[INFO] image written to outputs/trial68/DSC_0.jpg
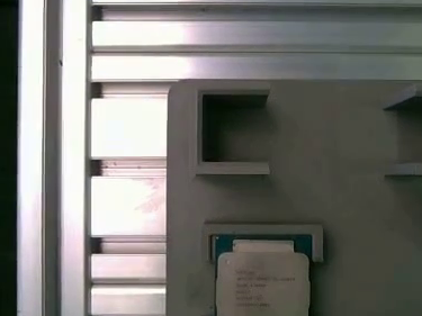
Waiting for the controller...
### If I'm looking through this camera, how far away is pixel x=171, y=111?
0.226 meters.

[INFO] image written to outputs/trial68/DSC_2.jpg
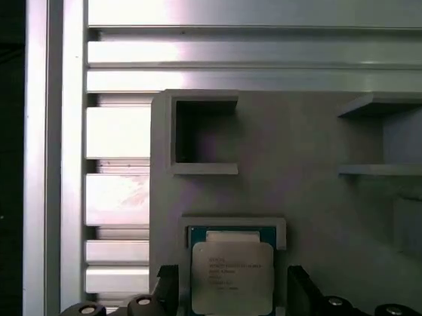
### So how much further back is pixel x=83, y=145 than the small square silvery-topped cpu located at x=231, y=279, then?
0.025 meters.

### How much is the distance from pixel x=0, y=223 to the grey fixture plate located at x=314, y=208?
1.162 meters.

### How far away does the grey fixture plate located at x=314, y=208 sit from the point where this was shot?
0.171 meters.

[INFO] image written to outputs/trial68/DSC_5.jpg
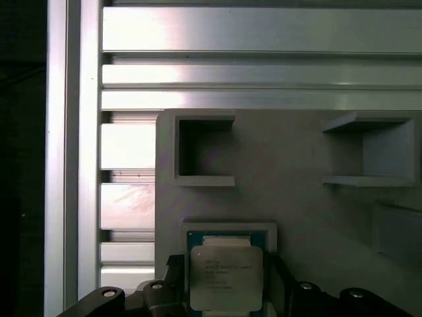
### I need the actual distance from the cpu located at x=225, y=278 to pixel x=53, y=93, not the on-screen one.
0.163 meters.

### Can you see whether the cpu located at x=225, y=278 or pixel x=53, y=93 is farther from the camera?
Pixel x=53, y=93.

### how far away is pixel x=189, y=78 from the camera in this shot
0.179 meters.

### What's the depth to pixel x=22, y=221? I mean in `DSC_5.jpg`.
1.003 meters.

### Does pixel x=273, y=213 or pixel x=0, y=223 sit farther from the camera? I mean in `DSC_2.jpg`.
Pixel x=0, y=223.

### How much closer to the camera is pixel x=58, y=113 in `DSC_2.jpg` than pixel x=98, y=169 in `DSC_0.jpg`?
0.054 meters.

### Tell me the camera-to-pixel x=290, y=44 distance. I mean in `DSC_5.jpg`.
0.179 meters.

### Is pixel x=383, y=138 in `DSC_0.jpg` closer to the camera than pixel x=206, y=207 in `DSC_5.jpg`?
No.

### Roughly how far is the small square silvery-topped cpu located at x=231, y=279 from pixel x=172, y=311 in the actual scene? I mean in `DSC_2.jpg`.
0.038 meters.

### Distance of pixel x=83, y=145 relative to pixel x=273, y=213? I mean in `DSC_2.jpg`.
0.120 meters.

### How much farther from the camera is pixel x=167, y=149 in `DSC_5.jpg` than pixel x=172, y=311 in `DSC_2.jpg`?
0.042 meters.

